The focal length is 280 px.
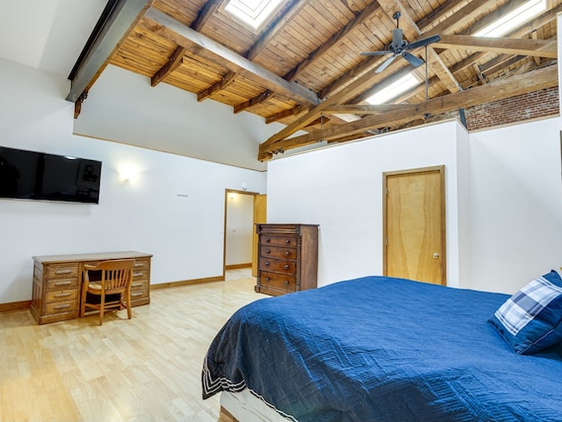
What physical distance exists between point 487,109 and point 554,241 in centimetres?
408

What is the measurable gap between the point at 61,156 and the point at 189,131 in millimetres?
2607

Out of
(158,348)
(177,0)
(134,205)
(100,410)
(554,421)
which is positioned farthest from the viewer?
(134,205)

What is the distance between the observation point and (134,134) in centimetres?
526

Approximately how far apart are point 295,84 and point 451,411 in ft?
18.3

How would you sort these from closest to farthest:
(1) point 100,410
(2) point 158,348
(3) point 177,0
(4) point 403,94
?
(1) point 100,410, (2) point 158,348, (3) point 177,0, (4) point 403,94

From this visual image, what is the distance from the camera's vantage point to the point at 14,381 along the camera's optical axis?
206 centimetres

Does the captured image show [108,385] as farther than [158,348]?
No

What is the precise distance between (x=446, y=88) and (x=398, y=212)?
3.98 metres

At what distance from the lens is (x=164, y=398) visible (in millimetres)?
1955

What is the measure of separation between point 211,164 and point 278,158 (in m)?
1.50

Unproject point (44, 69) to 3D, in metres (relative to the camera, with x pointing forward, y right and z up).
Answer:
(3.93, -3.45, 2.06)

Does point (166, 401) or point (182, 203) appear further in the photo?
point (182, 203)

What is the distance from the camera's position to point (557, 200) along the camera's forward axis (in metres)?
3.60

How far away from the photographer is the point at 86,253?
4.20m

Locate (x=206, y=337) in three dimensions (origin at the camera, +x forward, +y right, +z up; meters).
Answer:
(3.03, -0.82, -1.39)

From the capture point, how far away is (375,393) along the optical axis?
3.18 feet

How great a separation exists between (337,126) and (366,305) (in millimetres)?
4435

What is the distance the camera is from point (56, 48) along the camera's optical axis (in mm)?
3457

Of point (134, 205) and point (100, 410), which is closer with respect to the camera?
point (100, 410)

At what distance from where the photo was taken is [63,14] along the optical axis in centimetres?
283

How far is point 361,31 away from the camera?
4.29m

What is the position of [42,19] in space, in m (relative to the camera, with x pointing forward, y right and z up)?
(2.88, -2.55, 2.05)
